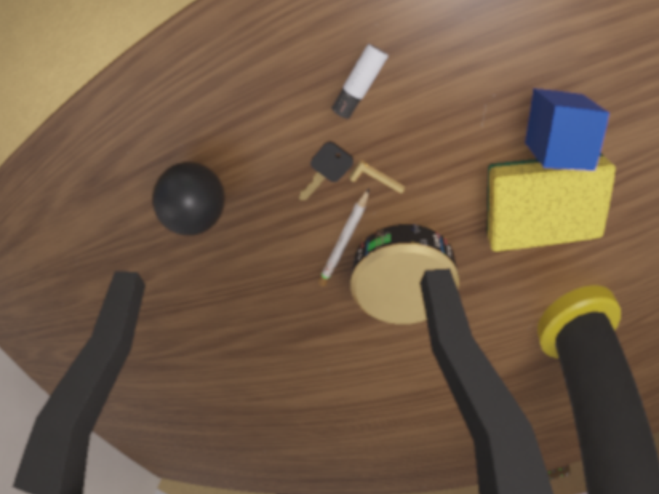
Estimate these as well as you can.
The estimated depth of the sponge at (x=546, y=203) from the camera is 249 mm.
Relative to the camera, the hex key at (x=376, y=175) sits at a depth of 275 mm.
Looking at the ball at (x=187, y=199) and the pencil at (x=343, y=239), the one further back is the pencil.
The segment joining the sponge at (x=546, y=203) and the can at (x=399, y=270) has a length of 119 mm.
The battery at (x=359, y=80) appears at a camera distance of 226 mm.
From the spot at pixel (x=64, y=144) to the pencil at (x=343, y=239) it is 272 mm.
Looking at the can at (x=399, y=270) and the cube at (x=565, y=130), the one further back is the can.
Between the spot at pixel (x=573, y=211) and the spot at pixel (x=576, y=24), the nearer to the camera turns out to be the spot at pixel (x=576, y=24).
